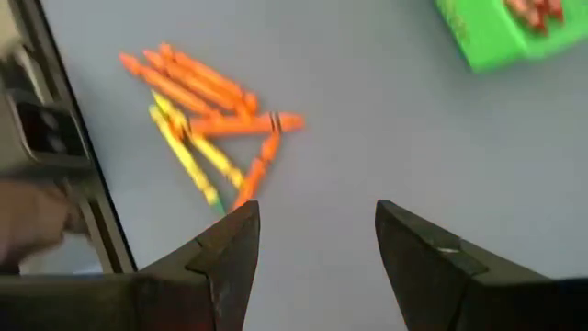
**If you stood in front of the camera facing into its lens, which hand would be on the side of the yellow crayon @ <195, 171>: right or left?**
right

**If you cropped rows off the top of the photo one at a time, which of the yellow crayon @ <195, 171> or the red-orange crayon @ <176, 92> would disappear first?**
the red-orange crayon

